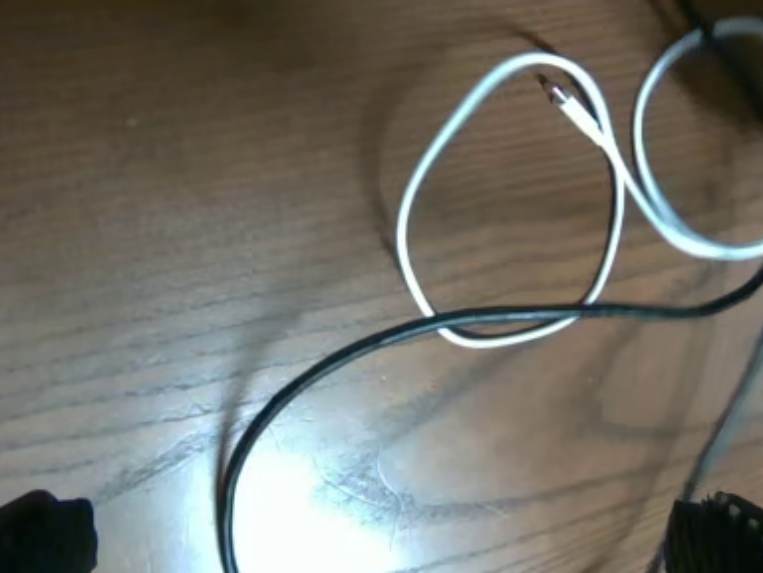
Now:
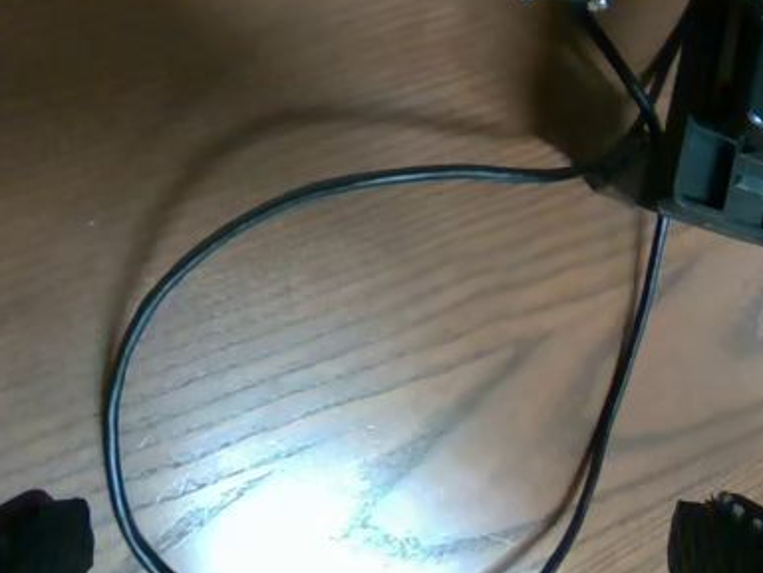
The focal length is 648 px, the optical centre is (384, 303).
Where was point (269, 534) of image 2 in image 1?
[267, 469]
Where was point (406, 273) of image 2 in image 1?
[443, 227]
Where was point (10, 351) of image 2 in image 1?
[31, 243]
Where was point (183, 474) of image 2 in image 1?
[190, 397]
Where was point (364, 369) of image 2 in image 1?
[387, 318]
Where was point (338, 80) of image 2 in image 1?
[405, 15]
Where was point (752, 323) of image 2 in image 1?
out of view
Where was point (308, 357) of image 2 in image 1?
[333, 297]
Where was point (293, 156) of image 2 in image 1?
[347, 86]
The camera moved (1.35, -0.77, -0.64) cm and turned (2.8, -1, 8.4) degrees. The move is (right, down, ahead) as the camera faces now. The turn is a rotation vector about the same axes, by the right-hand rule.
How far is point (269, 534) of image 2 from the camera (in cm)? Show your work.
In image 1: (267, 469)
Lens distortion: small
Corrected for the turn = (267, 469) rotated by (-2.8, 1, -8.4) degrees = (305, 517)
Shift in x = 305 - 269 = 36 px
Pixels from centre = 305 - 384 = -79 px
Depth = (focal length × move right - pixels from centre × move ahead) / shift = (648 × 1.35 - (-79) × (-0.64)) / 36 = (874.8 - 50.56) / 36 = 824.24 / 36 = 22.9 cm
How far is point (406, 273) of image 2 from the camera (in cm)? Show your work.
In image 1: (443, 227)
Lens distortion: small
Corrected for the turn = (443, 227) rotated by (-2.8, 1, -8.4) degrees = (445, 250)
Shift in x = 445 - 406 = 39 px
Pixels from centre = 445 - 384 = 61 px
Depth = (focal length × move right - pixels from centre × move ahead) / shift = (648 × 1.35 - 61 × (-0.64)) / 39 = (874.8 - (-39.04)) / 39 = 913.84 / 39 = 23.4 cm
